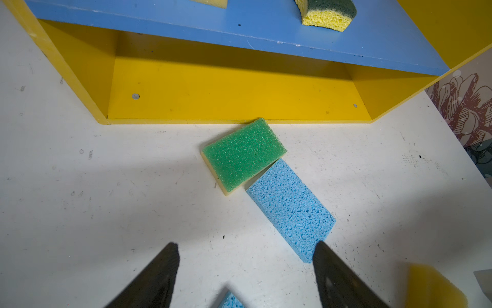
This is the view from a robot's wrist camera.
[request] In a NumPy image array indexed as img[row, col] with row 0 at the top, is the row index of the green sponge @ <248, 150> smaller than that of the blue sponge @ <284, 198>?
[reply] yes
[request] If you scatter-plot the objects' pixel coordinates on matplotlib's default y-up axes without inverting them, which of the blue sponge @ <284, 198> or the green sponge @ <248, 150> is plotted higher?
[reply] the blue sponge
